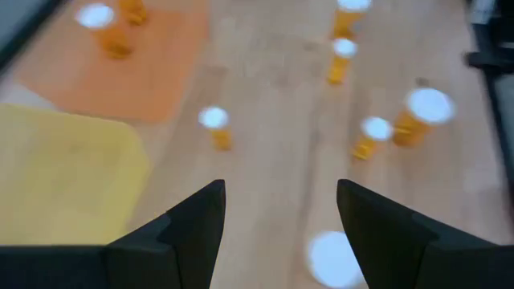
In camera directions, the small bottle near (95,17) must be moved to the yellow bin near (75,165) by 0.7 centimeters left, 20.4 centimeters down and 2.7 centimeters back.
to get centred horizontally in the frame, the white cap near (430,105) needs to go left.
